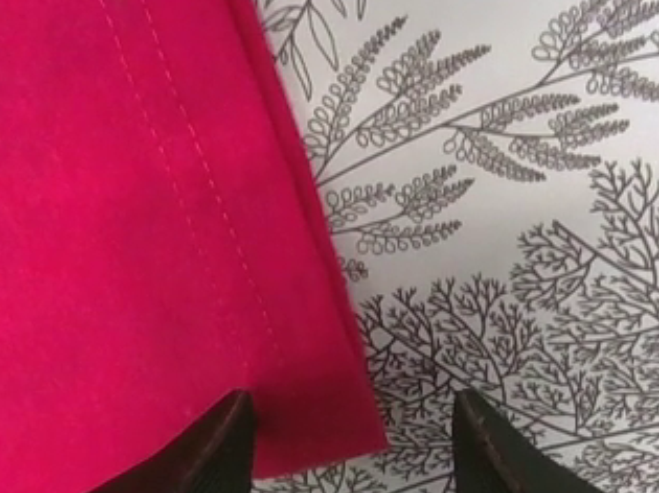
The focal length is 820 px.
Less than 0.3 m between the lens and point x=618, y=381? yes
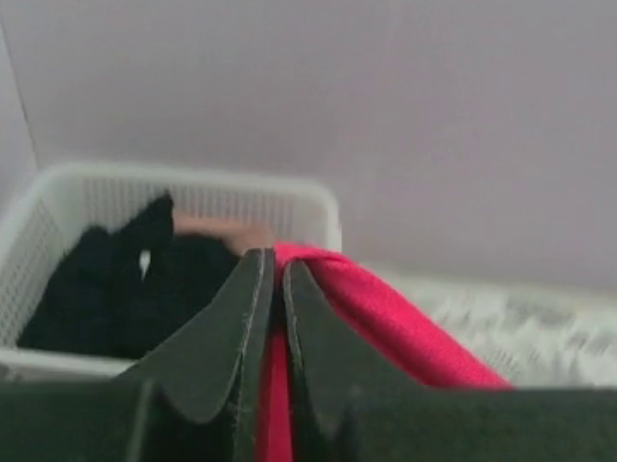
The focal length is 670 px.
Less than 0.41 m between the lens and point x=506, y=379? no
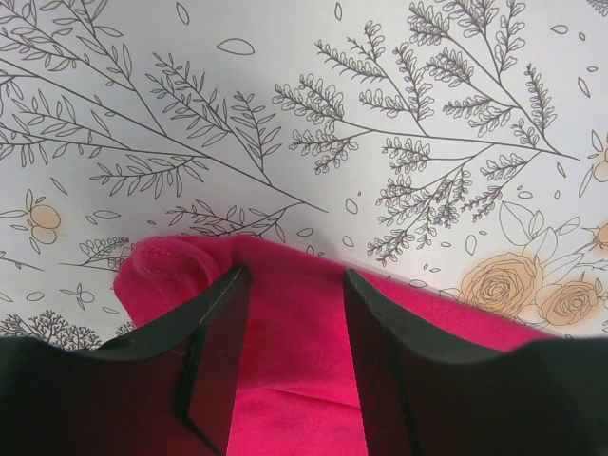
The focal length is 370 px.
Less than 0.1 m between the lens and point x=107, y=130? no
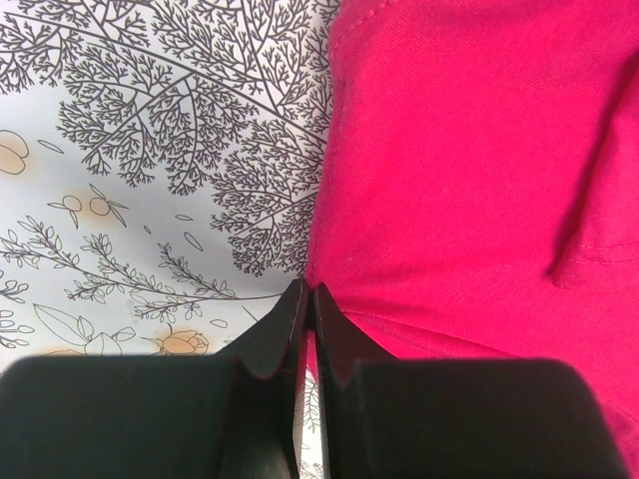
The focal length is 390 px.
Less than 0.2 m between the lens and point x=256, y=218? yes
